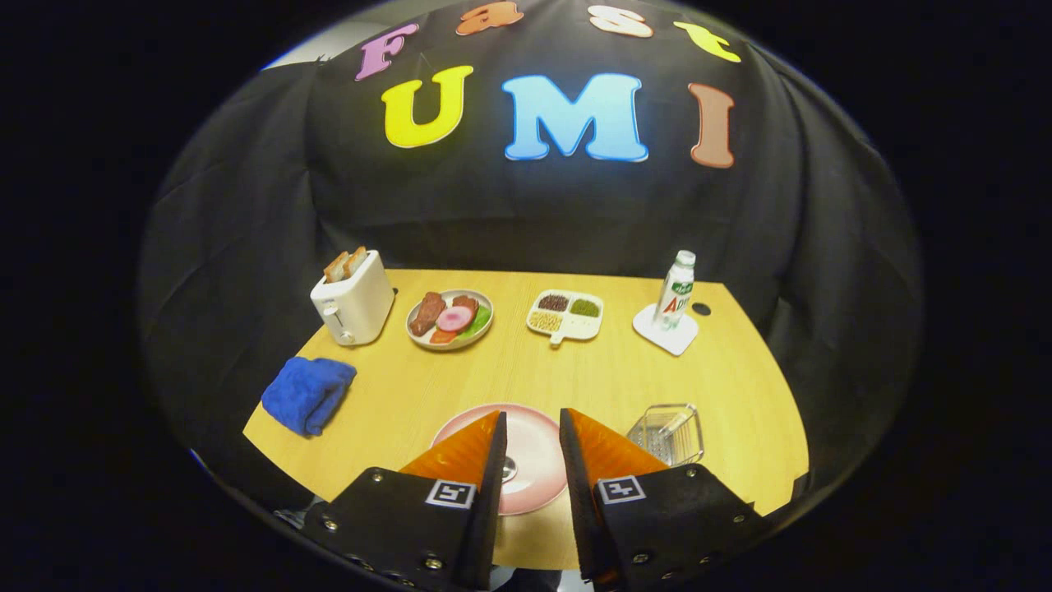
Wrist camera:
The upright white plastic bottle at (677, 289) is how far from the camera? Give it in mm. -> Maybe 456 mm.
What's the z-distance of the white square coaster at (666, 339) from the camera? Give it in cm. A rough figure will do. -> The depth is 50 cm.
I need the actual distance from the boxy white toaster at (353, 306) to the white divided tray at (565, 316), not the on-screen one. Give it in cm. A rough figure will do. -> ~44 cm
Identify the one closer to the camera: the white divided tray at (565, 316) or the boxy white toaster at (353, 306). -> It's the boxy white toaster.
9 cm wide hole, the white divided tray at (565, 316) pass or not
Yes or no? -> No
